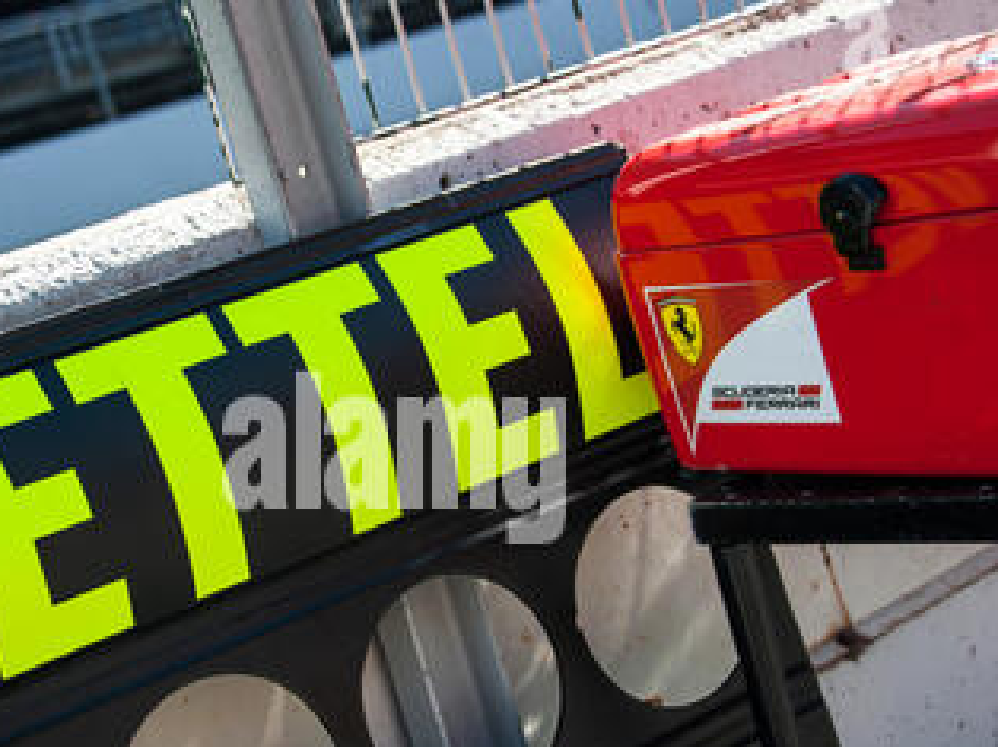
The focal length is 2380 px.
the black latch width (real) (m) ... 0.05
